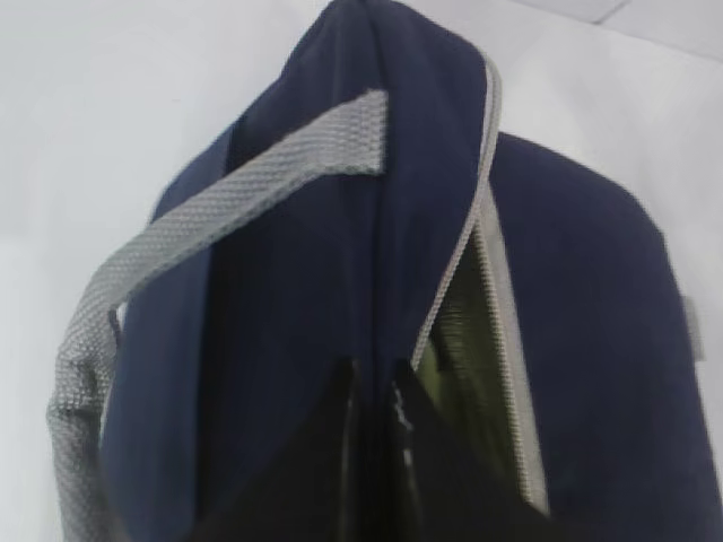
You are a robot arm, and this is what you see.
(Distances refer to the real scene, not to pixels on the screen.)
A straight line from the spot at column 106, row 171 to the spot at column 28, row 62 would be 70 millimeters long.
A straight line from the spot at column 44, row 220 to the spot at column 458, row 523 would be 282 millimeters long.
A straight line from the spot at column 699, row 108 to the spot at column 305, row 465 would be 555 millimeters long.
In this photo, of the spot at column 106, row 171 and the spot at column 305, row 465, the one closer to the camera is the spot at column 305, row 465.
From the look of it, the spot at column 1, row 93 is 290 millimeters from the camera.
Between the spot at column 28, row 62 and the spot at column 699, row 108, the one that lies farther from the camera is the spot at column 699, row 108.
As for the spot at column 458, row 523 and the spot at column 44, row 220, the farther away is the spot at column 44, row 220.
